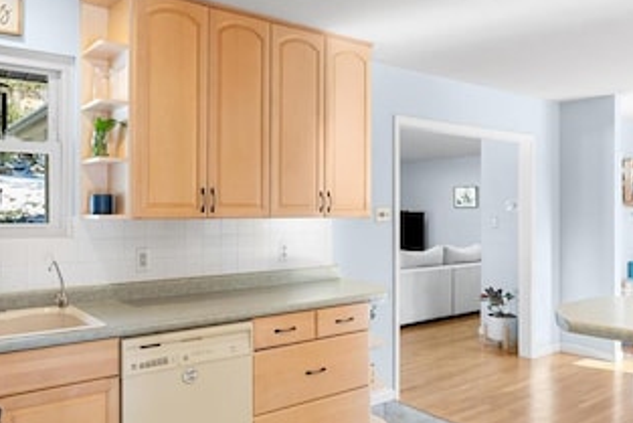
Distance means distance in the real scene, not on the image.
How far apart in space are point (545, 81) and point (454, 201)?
5.03 m

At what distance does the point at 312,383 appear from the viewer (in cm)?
281

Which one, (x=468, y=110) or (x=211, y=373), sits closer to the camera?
(x=211, y=373)

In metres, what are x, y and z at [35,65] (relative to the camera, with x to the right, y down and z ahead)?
(-1.35, -0.70, 2.62)

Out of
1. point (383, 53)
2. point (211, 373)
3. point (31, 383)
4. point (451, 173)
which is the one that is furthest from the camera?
point (451, 173)

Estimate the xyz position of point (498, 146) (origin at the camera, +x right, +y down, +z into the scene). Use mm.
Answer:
(1833, -661, 5829)

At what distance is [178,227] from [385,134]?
171 centimetres

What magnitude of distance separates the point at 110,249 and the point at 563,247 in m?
4.26

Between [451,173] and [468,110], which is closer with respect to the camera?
[468,110]

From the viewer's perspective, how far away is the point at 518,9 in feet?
9.62

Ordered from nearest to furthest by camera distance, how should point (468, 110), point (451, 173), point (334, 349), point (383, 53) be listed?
point (334, 349), point (383, 53), point (468, 110), point (451, 173)

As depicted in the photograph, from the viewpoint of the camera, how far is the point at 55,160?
8.86 ft

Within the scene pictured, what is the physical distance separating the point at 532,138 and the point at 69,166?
4.05 meters

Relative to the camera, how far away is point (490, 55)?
12.4 feet

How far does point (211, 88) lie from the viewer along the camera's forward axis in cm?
278

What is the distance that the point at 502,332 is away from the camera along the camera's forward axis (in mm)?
5435

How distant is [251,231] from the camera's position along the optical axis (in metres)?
3.30

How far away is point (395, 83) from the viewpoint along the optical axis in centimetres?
410

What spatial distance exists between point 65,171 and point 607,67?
369cm

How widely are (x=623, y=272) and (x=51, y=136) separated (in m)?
6.02

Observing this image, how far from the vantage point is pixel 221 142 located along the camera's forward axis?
2.83 m

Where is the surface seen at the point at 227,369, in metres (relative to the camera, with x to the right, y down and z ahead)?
(-0.40, 0.70, 2.48)

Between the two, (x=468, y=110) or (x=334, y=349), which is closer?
(x=334, y=349)
